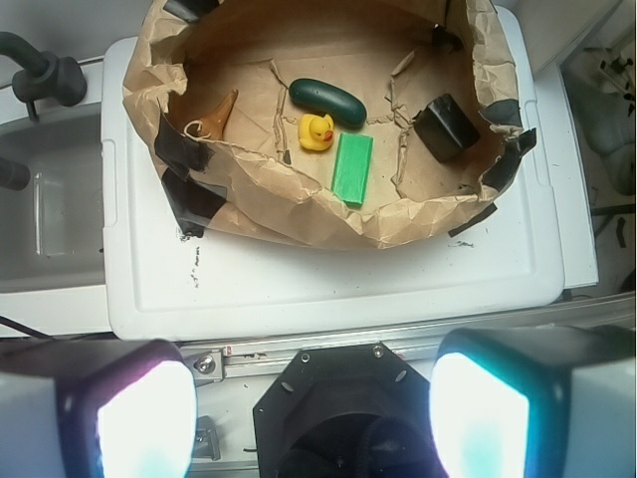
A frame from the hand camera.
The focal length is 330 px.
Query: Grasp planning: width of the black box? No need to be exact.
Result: Roughly 4 centimetres
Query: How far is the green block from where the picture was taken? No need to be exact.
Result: Roughly 29 centimetres
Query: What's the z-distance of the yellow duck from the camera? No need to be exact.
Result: Roughly 28 centimetres
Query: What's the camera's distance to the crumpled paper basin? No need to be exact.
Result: Roughly 19 centimetres
